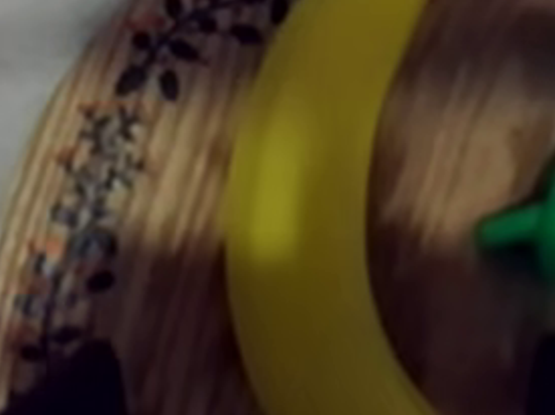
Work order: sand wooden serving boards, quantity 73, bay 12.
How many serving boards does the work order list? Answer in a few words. 73 boards
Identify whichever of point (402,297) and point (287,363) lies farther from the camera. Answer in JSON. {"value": "point (402,297)"}
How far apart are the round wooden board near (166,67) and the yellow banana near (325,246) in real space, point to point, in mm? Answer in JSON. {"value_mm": 61}
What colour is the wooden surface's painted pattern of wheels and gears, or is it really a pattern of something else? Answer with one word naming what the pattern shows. Plants
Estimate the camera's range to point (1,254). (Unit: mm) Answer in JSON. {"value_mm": 185}
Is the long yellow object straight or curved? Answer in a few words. It is curved.
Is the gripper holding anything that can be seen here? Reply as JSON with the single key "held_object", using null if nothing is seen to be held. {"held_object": null}
